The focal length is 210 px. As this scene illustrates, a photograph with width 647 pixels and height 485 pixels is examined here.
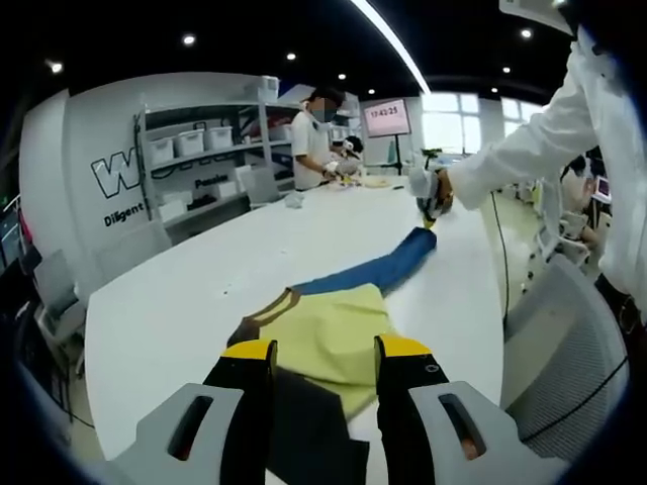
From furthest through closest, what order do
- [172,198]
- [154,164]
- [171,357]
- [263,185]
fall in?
[263,185] → [172,198] → [154,164] → [171,357]

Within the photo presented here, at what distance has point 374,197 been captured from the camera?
3.883 feet

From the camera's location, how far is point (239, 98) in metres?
2.537

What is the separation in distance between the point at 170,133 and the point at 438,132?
555.7cm

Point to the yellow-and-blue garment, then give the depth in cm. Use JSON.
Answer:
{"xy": [339, 313], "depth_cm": 33.5}

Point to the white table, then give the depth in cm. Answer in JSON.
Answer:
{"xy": [172, 303], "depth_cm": 43.7}

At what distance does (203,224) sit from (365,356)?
8.975 feet

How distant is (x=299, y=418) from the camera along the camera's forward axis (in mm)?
190

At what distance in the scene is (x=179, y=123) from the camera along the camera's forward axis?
1.885 metres

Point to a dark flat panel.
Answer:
(303, 429)

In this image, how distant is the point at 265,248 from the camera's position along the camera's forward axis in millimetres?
696

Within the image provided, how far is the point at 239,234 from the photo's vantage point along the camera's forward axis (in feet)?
2.810

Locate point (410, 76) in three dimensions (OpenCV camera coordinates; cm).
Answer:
(197.6, -394.9, 368.4)

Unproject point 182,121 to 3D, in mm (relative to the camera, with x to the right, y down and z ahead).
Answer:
(-1791, -1477, 1868)

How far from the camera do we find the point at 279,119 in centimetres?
309.4

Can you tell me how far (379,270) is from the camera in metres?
0.495

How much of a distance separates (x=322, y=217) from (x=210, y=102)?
202.1 cm

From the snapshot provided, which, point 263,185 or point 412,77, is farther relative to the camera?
point 412,77

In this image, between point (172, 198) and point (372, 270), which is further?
point (172, 198)

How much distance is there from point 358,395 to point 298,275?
346mm
